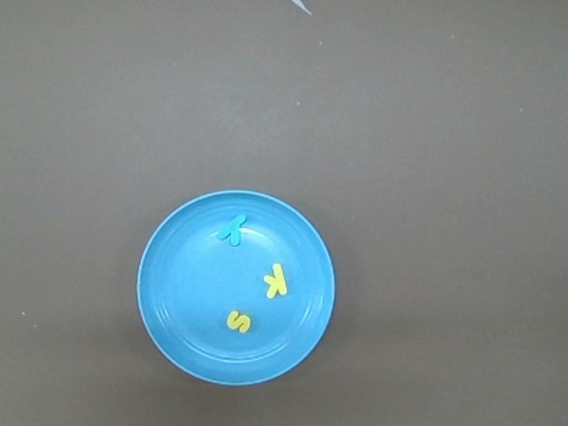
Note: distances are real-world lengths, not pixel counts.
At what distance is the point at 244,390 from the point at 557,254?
1.181 feet

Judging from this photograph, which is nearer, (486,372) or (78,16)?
(78,16)

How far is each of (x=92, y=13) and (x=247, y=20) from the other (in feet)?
0.519

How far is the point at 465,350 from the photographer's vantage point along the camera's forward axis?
1.958 ft

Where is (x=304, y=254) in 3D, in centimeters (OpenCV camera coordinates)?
(2.0, 4.3, 57.0)

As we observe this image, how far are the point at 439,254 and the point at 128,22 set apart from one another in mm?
401

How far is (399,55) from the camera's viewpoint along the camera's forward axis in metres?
0.587

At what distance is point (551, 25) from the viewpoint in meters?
0.599

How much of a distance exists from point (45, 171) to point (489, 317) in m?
0.490

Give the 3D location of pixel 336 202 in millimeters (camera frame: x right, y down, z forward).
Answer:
(53, -10, 584)

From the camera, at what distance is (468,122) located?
59.4cm

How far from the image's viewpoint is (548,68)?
0.600 meters

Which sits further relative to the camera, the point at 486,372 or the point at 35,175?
the point at 486,372

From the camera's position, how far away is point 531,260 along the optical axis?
60.1 centimetres

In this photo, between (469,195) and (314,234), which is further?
(469,195)

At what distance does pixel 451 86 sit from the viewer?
59.2 centimetres

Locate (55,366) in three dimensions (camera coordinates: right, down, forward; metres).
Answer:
(-0.242, 0.162, 0.563)

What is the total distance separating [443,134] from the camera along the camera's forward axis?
0.592m

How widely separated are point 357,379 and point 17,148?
1.409 feet

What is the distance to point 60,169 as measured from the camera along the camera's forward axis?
56.2 cm

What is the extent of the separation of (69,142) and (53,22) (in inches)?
4.85
